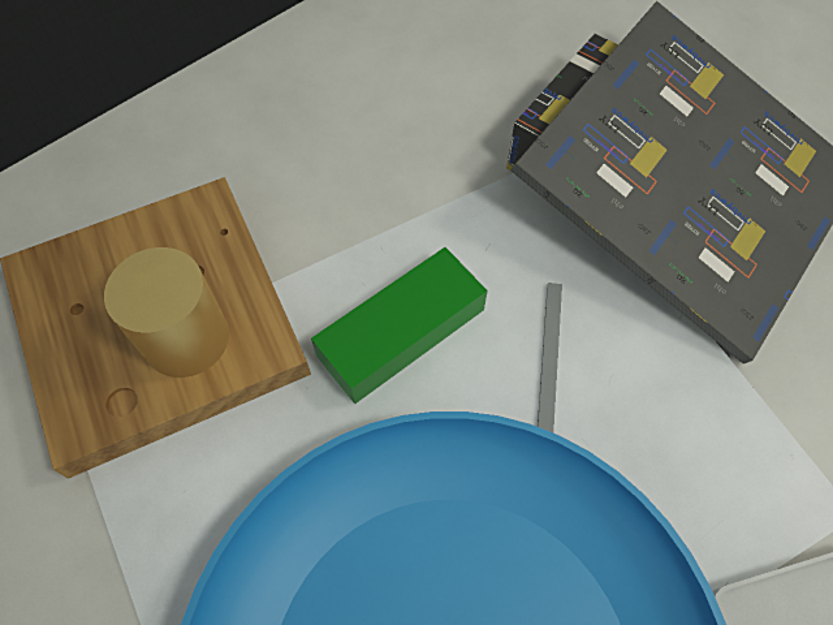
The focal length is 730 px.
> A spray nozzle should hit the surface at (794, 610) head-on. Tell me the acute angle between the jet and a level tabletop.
Approximately 90 degrees.
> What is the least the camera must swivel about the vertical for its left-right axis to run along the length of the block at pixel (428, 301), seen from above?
Approximately 38 degrees.
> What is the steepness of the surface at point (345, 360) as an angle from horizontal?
Approximately 0 degrees.
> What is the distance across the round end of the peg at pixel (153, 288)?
Approximately 1.9 inches.
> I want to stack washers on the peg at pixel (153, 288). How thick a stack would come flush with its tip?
Approximately 2.2 inches.
